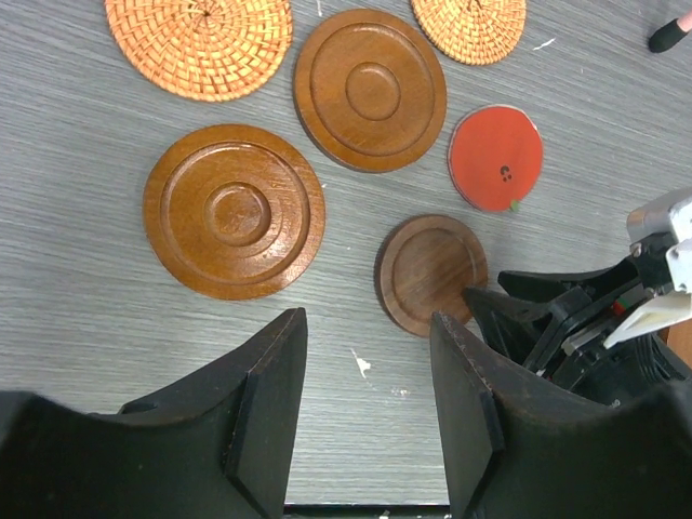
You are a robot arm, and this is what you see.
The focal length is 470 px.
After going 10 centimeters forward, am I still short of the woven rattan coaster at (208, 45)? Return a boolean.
True
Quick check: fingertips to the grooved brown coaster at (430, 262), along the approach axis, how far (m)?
Roughly 0.136 meters.
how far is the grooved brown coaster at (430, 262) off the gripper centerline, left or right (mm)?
44 millimeters right, approximately.
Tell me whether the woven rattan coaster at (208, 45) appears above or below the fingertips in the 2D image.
The woven rattan coaster at (208, 45) appears above the fingertips in the 2D image.
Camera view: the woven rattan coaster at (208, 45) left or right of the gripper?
I'd say left.
